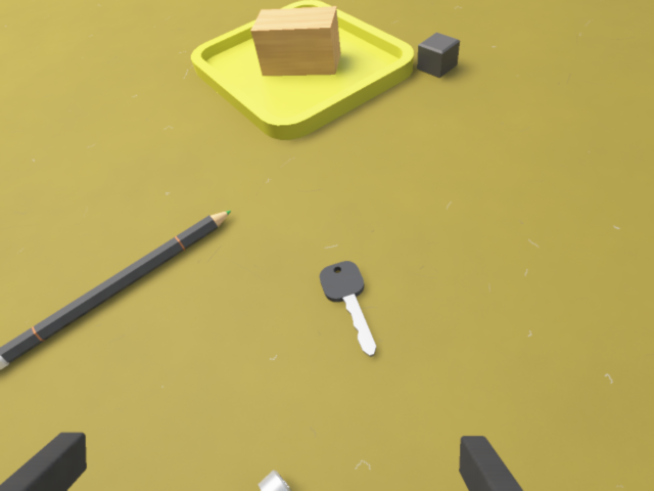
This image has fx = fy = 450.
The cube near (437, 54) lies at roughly 31.0 cm from the camera.
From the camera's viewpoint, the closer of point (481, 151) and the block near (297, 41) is point (481, 151).
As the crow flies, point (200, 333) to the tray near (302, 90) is 19.5 cm.
